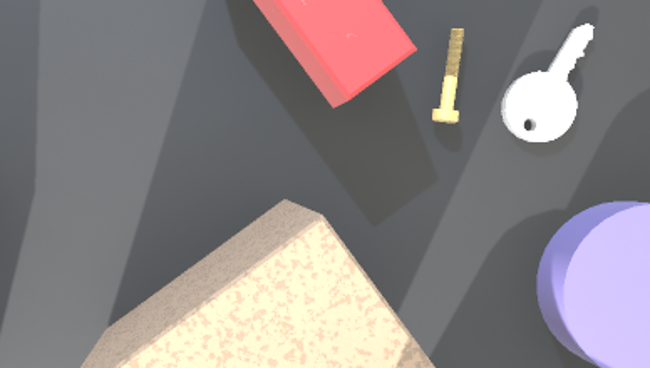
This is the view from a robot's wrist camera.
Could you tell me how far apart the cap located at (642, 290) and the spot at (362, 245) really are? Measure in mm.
I'd say 79 mm.
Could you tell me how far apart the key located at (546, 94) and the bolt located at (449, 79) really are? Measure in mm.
I'd say 30 mm.
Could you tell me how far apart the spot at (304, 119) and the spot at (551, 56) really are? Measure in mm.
I'd say 78 mm.
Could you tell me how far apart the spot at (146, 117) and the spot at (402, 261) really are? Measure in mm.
I'd say 92 mm.
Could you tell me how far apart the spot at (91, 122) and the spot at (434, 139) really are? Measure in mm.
I'd say 108 mm.
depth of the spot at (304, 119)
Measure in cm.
It's 23.8 cm away.
